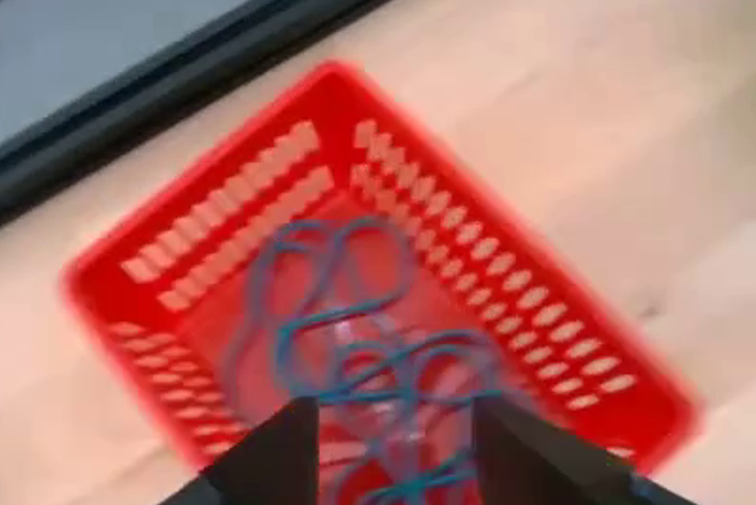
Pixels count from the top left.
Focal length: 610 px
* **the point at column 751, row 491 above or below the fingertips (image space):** below
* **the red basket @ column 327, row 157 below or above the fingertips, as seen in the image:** above
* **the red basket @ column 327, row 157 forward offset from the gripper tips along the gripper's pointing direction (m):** 0.128
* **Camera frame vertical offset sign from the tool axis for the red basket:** up
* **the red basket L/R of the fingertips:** left
